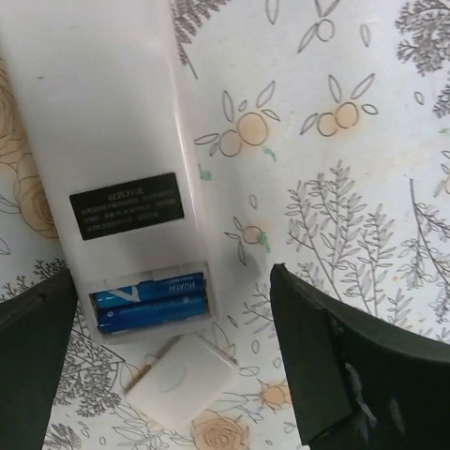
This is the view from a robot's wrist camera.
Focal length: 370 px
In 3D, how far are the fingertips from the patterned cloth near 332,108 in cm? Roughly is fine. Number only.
9
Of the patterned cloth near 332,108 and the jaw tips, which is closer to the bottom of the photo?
the jaw tips
